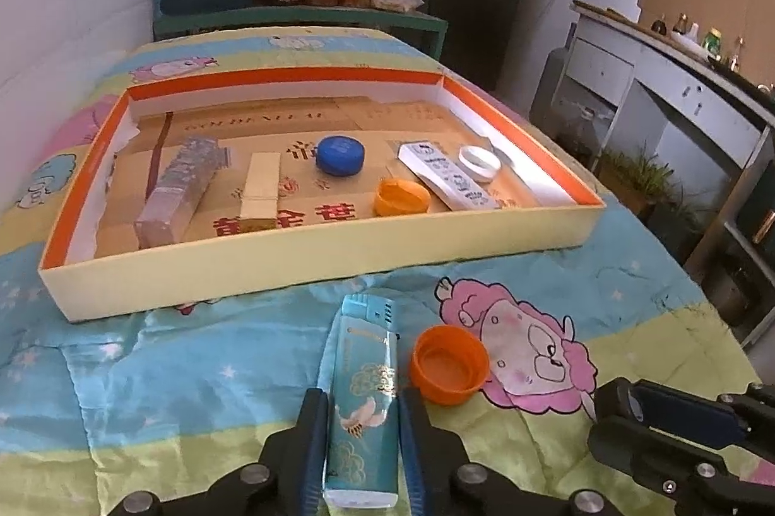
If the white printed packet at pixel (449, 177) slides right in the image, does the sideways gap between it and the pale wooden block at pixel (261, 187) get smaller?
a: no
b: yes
a
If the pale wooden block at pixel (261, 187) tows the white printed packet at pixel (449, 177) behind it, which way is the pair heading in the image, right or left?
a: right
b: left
b
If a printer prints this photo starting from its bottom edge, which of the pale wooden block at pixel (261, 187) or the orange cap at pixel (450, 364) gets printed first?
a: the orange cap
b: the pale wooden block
a
